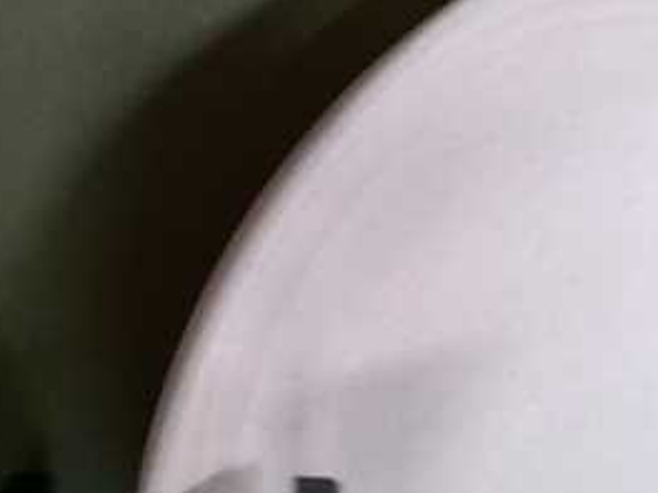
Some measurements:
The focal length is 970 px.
Question: Figure out whether point column 293, row 178 or point column 354, row 366 is nearer the camera.
Answer: point column 293, row 178

Question: distance from camera to point column 146, row 243? [inches] Roughly is fine.
Answer: 6 in

Question: Depth of point column 93, row 446 from the viewer? [inches] Roughly is fine.
Answer: 6 in

Question: distance point column 146, row 243 and point column 318, row 311
[inches] Roughly is fine.
Answer: 1 in

Question: What is the distance between the camera and point column 494, row 38? [inches] Roughly is fine.
Answer: 6 in

Question: Depth reading at point column 318, row 311? [inches] Roughly is fine.
Answer: 6 in

Question: Checking: how far is point column 494, row 38 from point column 293, row 178? [inches] Roughly is fine.
Answer: 2 in

Question: Let me know the depth of point column 53, row 279. [inches] Roughly is fine.
Answer: 5 in

